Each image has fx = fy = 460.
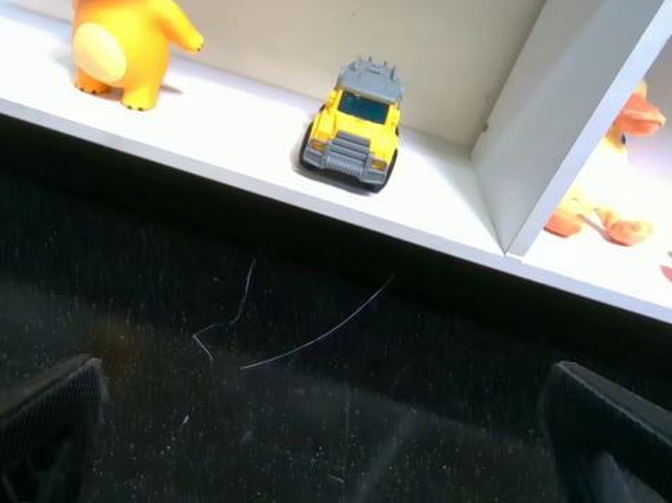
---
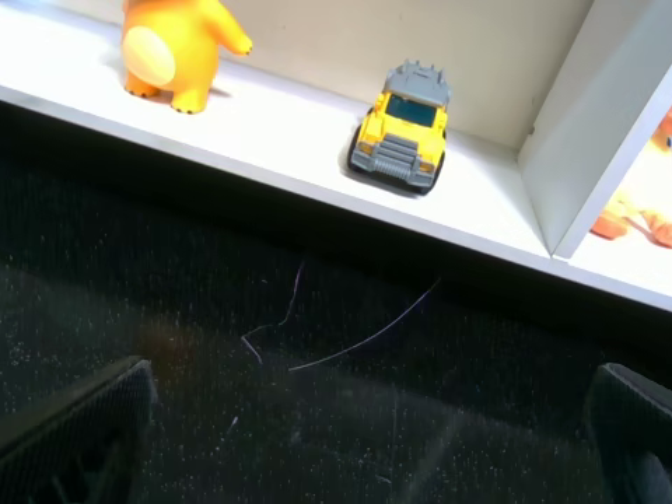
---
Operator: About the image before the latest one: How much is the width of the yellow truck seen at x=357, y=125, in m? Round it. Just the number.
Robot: 0.05
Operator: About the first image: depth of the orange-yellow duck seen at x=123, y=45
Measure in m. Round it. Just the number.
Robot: 0.31
